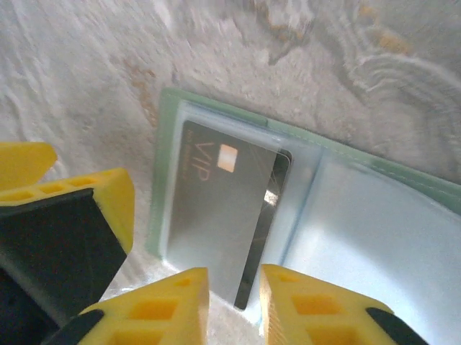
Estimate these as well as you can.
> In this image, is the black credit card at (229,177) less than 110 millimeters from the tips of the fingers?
yes
